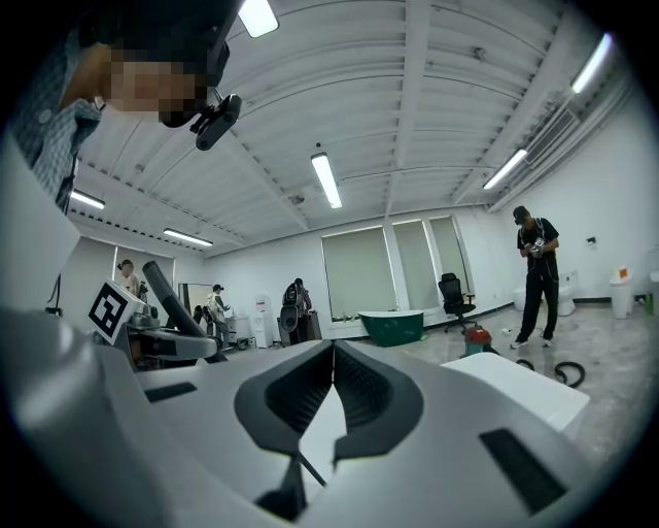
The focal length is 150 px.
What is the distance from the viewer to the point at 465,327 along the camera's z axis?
244.1 cm

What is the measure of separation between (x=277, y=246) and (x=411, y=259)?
3.584m

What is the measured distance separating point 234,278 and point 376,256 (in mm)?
4231

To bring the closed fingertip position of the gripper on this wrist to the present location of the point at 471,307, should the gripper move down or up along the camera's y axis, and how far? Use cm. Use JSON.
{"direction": "down", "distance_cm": 84.6}

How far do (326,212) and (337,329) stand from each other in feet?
9.316

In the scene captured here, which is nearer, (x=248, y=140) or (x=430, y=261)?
(x=248, y=140)

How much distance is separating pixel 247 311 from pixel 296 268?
197.0 centimetres

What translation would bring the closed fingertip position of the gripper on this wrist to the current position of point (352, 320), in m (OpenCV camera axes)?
(0.512, 1.348, 3.523)

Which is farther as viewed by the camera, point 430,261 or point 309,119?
point 430,261

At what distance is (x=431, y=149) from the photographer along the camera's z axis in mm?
1929

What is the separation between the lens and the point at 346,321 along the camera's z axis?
11.907 ft

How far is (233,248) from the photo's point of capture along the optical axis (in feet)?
14.065

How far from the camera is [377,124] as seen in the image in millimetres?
1557

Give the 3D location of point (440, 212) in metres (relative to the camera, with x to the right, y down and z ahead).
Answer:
(2.890, -1.330, 3.543)

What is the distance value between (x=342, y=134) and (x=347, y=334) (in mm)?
3878

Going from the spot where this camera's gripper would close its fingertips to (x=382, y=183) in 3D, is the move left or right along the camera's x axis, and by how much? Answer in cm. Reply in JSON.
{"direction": "right", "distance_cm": 100.2}

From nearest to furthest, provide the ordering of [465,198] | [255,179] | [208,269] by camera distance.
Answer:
[255,179]
[465,198]
[208,269]

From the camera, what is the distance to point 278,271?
411.4cm

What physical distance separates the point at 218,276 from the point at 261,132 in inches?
182.95

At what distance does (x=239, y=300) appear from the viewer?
4.182 meters

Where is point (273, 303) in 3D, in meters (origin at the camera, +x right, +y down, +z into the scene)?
(-1.595, 1.115, 3.998)

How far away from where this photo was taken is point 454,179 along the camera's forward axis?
2.625 meters

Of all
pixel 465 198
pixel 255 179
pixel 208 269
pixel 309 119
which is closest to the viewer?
pixel 309 119

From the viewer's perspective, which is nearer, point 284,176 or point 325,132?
point 325,132

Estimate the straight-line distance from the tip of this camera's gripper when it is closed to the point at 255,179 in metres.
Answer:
2.477

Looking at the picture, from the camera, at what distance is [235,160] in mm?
1547

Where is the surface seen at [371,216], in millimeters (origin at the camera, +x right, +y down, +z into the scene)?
(955, -1137, 3621)
